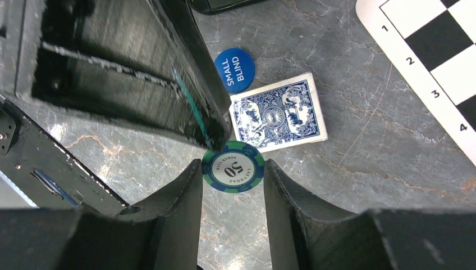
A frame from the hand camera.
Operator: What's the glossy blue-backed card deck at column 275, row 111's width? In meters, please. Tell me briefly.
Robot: About 0.088 meters, judging by the image.
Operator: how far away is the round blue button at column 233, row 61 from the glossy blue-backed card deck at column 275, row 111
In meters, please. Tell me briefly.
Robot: Estimated: 0.074 meters.
